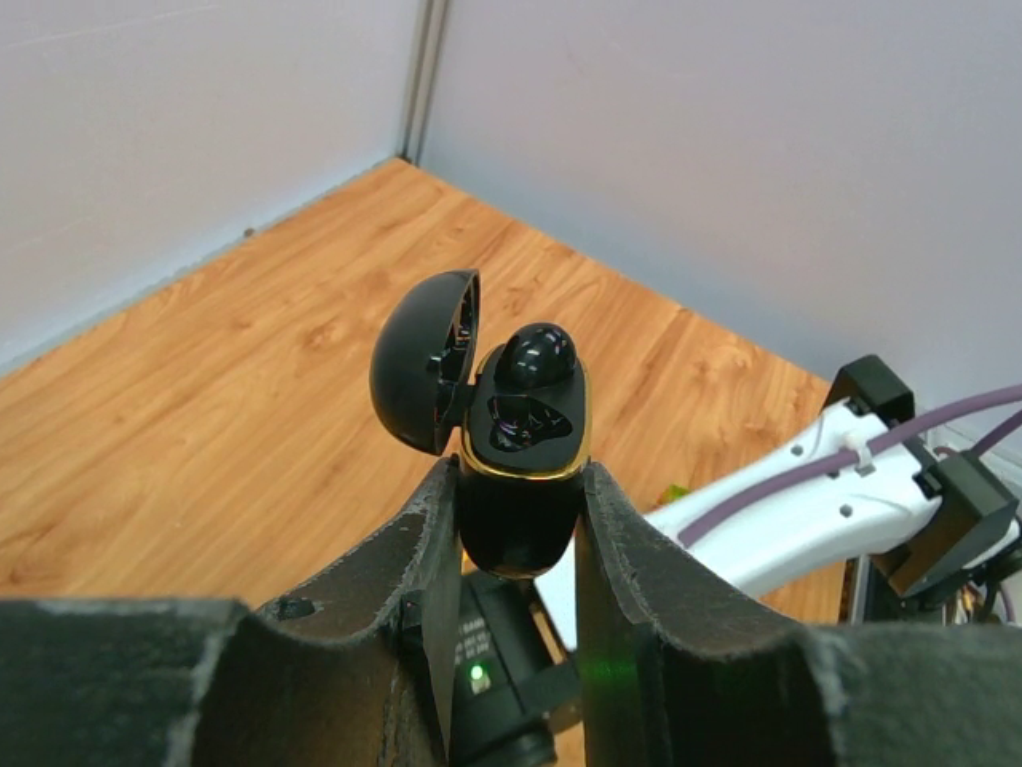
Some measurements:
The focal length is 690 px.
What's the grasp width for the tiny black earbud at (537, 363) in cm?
1.3 cm
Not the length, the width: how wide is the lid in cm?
1.7 cm
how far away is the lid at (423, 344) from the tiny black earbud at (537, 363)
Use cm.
1.9 cm
